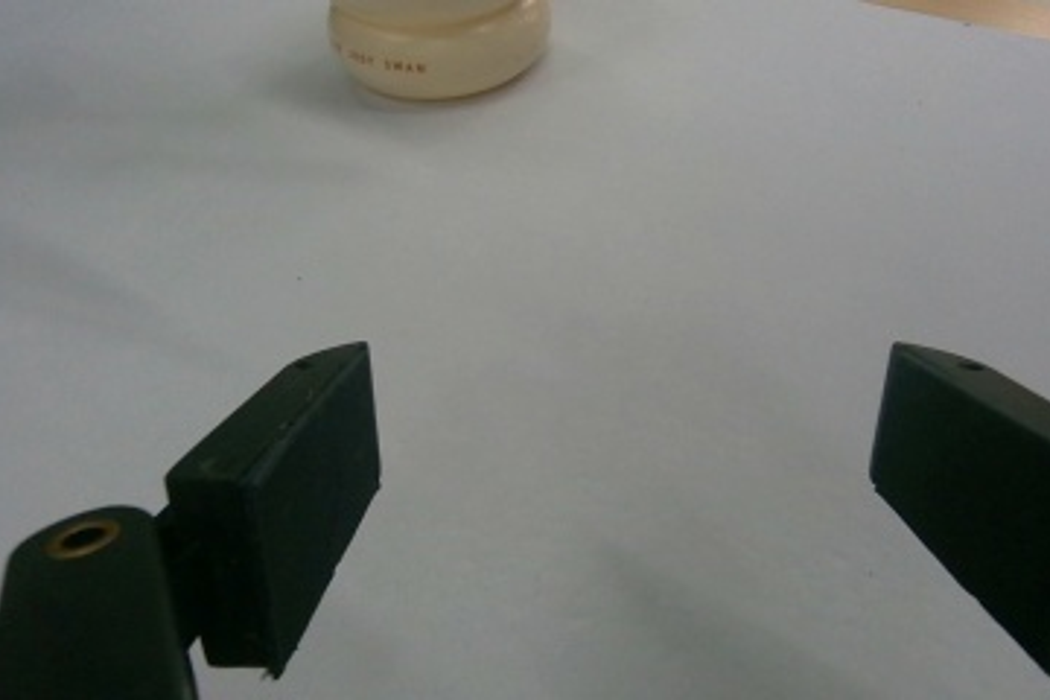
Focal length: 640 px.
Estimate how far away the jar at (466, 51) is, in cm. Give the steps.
True span ≈ 9.0 cm
Endpoints: (336, 51), (543, 51)
Span in the image = 543 − 336 = 207 px
Depth = focal length × true span / span in the image = 640 × 9.0 / 207 = 27.8 cm
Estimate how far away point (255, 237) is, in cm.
22.9
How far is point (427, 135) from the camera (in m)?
0.267
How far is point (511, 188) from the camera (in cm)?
24.2
